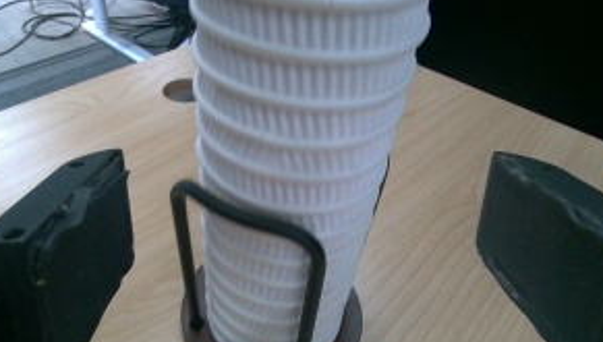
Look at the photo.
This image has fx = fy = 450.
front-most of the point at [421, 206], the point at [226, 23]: point at [226, 23]
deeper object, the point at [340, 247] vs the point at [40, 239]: point at [340, 247]
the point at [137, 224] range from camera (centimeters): 31.8
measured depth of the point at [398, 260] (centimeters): 31.9
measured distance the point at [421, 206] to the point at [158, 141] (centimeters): 23.1
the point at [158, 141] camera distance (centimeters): 39.3
